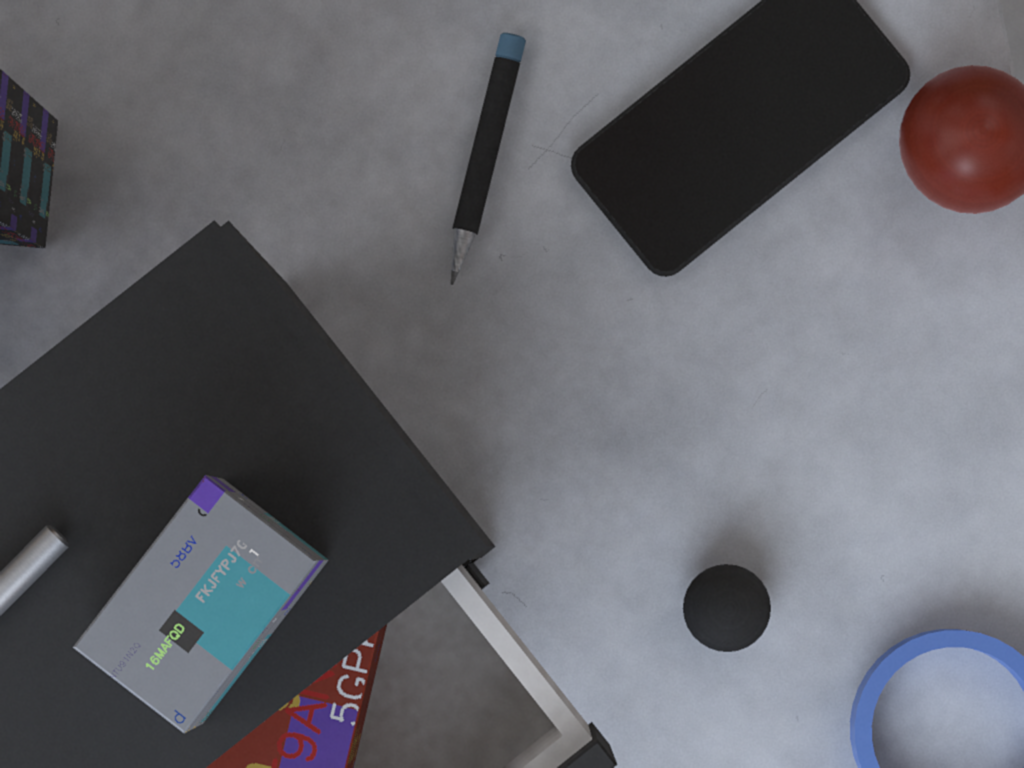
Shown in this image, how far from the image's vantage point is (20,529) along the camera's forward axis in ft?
4.13

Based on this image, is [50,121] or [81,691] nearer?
[81,691]

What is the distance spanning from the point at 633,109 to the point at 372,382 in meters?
0.17

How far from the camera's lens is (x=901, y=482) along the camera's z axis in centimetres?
155.1

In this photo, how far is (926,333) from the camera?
5.099ft

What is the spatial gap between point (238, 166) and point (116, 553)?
0.34 m

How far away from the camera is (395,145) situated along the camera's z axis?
156.0 centimetres

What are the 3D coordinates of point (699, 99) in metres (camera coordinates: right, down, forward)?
(0.086, -0.131, 1.552)

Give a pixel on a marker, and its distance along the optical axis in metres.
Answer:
(486, 146), 1.547 metres

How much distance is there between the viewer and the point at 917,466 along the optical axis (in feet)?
5.09

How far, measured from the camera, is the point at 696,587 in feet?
4.98

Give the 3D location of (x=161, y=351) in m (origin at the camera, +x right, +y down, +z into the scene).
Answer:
(-0.131, -0.012, 1.260)

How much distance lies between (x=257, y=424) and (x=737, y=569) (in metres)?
0.34

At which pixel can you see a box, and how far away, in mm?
(200, 603), 1187 mm

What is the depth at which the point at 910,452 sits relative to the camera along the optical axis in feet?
5.09

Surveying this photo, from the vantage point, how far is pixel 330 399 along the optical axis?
1259 millimetres

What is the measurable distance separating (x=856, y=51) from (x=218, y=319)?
1.365 ft

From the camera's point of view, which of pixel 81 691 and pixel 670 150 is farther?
pixel 670 150

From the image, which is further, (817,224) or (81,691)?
(817,224)
